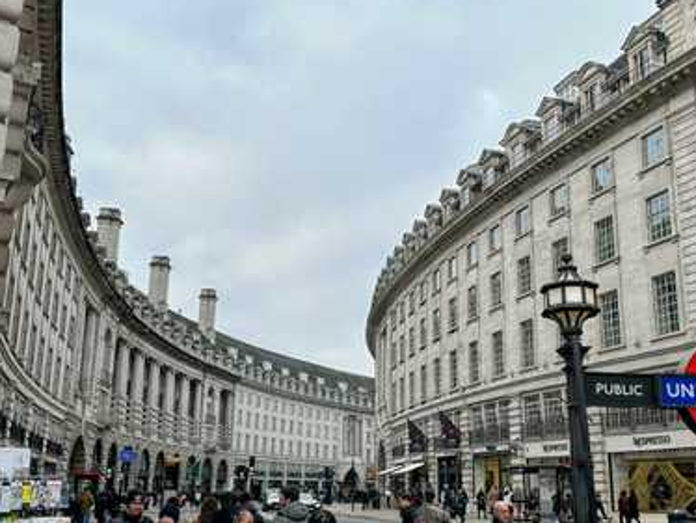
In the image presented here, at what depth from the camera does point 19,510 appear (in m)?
6.49

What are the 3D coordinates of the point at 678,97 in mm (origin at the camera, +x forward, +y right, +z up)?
(33737, 14293, 7064)

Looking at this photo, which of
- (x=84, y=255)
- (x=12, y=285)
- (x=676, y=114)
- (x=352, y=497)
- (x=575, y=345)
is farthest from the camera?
(x=352, y=497)

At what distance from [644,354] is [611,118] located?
11.3 metres

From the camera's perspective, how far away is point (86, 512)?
36037 mm

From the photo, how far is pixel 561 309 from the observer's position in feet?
22.1

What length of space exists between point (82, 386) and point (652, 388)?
5445 cm

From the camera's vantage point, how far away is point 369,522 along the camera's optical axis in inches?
1662

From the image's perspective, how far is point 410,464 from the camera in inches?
2158

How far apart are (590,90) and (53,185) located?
27.2 metres

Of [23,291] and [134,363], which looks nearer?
[23,291]

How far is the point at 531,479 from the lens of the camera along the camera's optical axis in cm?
4054

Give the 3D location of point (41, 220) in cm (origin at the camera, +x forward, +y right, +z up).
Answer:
(3601, -1383, 183)

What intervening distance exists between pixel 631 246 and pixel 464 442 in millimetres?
17396

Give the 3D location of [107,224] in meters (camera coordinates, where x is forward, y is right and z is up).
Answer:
(71.08, -21.53, 3.29)

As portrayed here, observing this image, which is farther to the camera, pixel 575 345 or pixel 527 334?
pixel 527 334

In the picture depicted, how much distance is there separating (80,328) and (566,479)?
111 ft

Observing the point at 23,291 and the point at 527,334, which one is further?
the point at 527,334

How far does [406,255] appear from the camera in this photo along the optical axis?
65.6 m

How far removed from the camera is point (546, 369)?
3947 centimetres

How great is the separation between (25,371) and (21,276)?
5.35 metres

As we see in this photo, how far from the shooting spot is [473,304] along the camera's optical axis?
48707 mm

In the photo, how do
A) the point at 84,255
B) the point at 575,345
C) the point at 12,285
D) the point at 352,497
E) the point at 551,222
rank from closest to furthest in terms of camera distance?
the point at 575,345
the point at 12,285
the point at 551,222
the point at 84,255
the point at 352,497
